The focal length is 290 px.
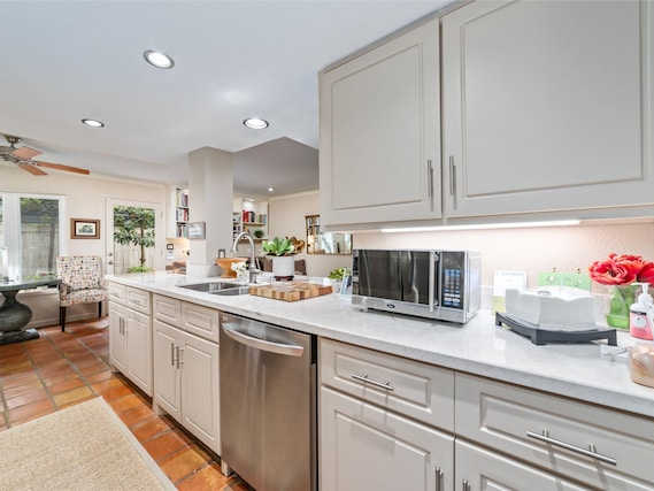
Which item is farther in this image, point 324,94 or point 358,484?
point 324,94

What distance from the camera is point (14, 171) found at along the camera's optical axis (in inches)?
156

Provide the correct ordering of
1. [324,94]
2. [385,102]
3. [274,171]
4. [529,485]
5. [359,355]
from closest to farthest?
[529,485] → [359,355] → [385,102] → [324,94] → [274,171]

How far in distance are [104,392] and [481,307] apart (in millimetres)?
2929

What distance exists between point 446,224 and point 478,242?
366mm

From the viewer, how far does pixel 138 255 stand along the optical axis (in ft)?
16.8

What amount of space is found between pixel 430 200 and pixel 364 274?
431 millimetres

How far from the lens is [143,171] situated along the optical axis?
432cm

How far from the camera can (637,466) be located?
652mm

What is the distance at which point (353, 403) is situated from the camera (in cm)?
107

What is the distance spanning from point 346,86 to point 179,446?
2317 millimetres

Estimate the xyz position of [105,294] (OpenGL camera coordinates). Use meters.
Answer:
(-3.35, -0.75, -4.32)

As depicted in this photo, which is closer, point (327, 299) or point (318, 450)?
point (318, 450)

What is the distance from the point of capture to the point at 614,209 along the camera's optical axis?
0.92 meters

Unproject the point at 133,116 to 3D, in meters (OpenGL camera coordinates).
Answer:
(-1.51, 1.00, -2.24)

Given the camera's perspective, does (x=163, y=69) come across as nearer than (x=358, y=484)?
No

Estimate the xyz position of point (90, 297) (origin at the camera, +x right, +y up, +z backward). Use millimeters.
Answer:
(-3474, -759, -4194)

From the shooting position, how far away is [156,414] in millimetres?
2089

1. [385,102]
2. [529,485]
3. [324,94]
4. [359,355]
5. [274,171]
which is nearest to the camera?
[529,485]

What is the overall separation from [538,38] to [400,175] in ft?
2.09

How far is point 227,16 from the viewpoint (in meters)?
1.28

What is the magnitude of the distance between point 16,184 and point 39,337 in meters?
2.16

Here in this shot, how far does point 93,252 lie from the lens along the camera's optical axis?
15.2ft
